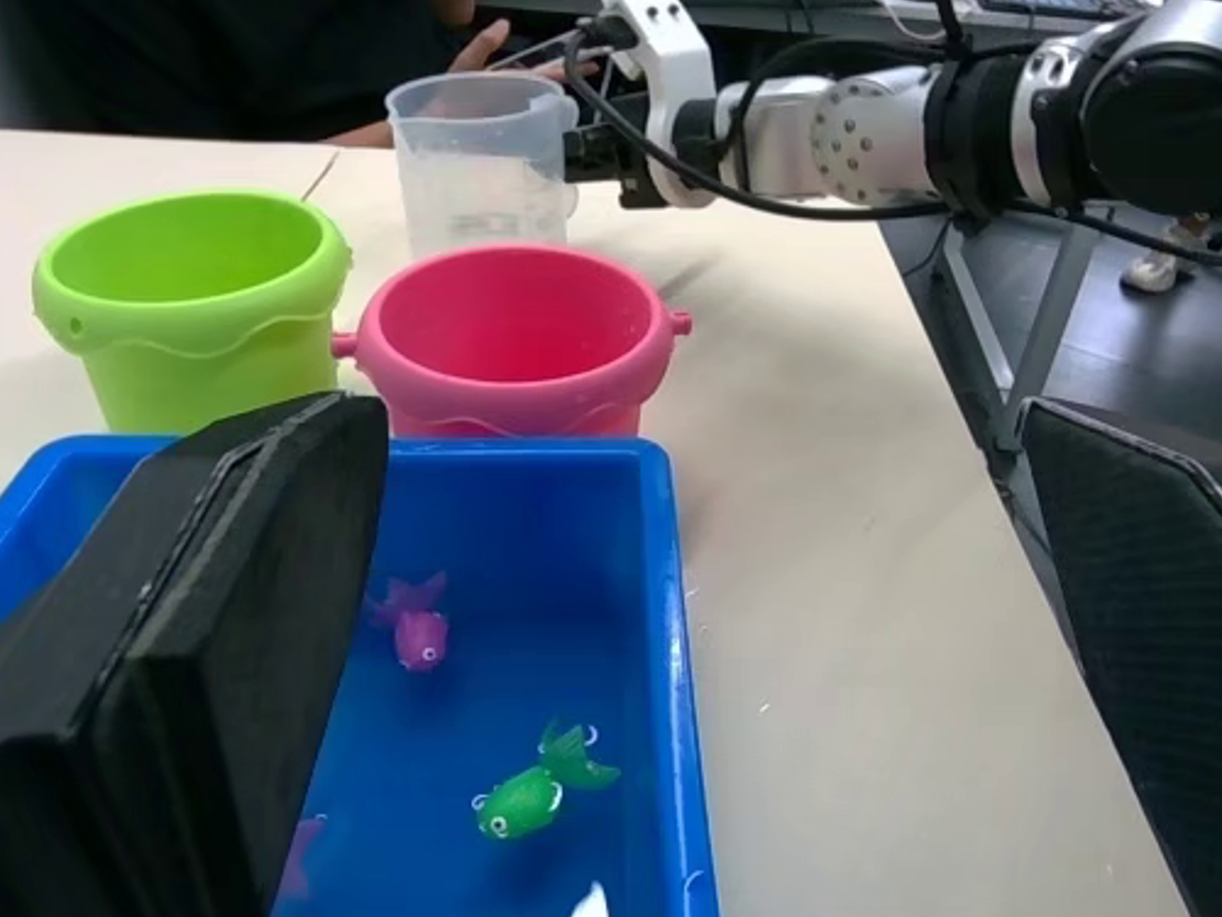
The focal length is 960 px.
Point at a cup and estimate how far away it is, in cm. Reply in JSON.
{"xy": [470, 319], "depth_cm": 38.7}
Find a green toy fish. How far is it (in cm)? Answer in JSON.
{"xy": [519, 808], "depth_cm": 24.0}
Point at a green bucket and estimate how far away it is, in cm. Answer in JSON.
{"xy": [167, 331], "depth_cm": 33.0}
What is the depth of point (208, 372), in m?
0.343
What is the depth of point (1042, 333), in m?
1.404
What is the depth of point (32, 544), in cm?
26.6
